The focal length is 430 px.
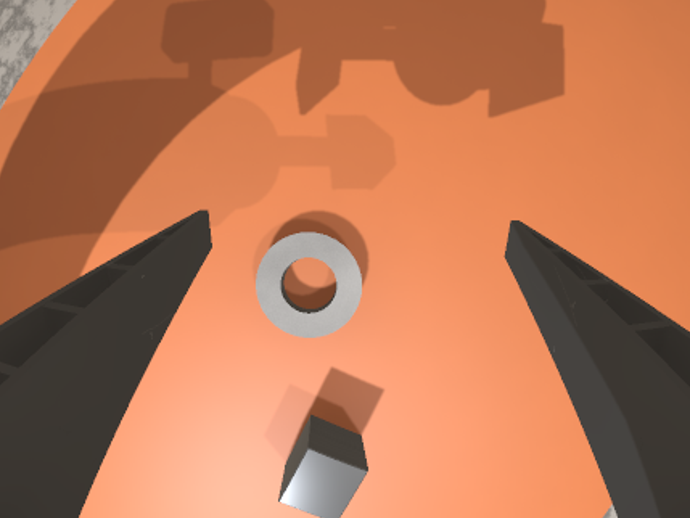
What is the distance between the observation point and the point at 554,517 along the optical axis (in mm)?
273

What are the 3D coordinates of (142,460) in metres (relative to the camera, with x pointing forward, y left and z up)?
(0.261, 0.142, -0.147)

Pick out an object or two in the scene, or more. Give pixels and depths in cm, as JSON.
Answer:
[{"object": "block", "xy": [324, 470], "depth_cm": 21.5}]

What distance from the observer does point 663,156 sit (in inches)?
10.68

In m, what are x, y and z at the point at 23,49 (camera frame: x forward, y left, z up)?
(1.032, 1.100, 0.642)

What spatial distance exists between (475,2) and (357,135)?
0.14 m

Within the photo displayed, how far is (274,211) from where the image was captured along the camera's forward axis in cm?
26.1

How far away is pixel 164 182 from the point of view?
0.26m

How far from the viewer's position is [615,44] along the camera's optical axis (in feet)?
0.88

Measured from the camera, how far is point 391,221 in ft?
0.87

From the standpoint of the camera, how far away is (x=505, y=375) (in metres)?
0.27

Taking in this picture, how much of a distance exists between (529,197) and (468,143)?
55 millimetres

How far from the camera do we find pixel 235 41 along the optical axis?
0.26 metres

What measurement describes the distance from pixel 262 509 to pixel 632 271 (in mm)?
315

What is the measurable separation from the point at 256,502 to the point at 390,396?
0.12 metres
